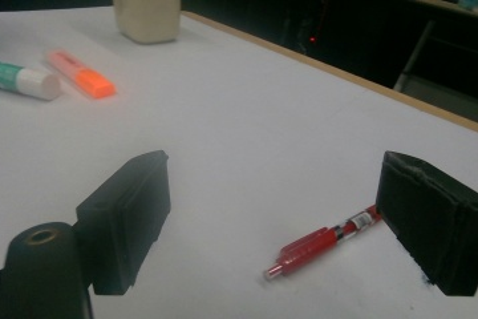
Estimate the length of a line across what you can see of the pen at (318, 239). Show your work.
Physical size ≈ 1.3 cm
Endpoints: (314, 232), (325, 250)
Size in pixels = √((325 − 314)² + (250 − 232)²) = 21 px
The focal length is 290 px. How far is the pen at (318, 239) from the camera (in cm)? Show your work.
Depth = focal length × physical size ÷ size in pixels = 290 × 1.3 ÷ 21 = 18.0 cm
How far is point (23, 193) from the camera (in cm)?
18.9
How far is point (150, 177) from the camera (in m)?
0.082
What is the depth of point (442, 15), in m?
0.907
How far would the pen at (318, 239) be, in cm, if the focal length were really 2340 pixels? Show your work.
Depth = focal length × physical size ÷ size in pixels = 2340 × 1.3 ÷ 21 = 144.9 cm
